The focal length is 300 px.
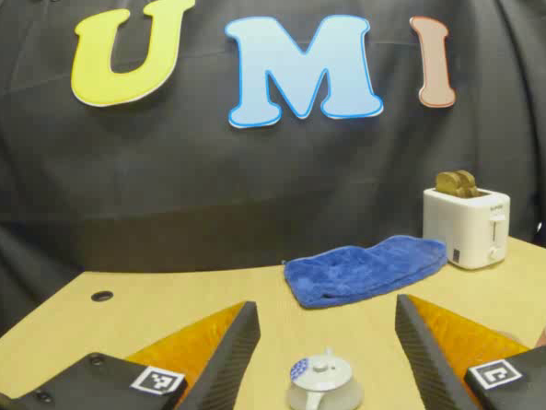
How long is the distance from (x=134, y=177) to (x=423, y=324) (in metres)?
0.686

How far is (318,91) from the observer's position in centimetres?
64.5

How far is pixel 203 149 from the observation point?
2.154ft

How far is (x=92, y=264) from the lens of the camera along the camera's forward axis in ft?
2.357

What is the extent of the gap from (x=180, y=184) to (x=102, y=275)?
39.4 centimetres

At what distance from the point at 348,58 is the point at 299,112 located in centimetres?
20.7

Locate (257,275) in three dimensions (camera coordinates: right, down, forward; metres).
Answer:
(-0.042, 0.194, 0.701)

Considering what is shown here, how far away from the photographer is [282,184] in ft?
2.227

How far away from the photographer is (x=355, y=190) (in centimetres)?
69.3

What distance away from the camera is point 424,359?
8.7 centimetres

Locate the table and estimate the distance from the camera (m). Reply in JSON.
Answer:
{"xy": [173, 298], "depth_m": 0.599}

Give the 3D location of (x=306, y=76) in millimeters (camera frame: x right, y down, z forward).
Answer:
(71, -344, 634)

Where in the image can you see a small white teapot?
[325, 389]

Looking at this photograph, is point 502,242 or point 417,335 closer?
point 417,335

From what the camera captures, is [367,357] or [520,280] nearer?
[367,357]

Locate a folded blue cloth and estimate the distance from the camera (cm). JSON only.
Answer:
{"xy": [365, 267], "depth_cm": 59.8}

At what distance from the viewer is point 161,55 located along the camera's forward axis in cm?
57.8

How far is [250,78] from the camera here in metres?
0.635

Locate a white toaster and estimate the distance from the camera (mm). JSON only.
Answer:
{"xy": [467, 226], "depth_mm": 489}

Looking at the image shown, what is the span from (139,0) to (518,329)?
1175 mm

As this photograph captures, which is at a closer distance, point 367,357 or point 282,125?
point 367,357
